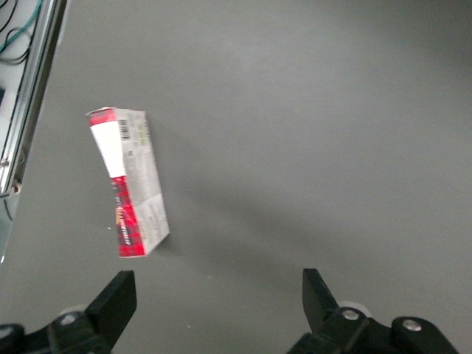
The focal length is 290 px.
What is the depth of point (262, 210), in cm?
47.9
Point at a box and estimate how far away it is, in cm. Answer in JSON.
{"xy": [120, 130], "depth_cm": 38.9}
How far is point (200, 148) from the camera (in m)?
0.474
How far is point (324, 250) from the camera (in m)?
0.477
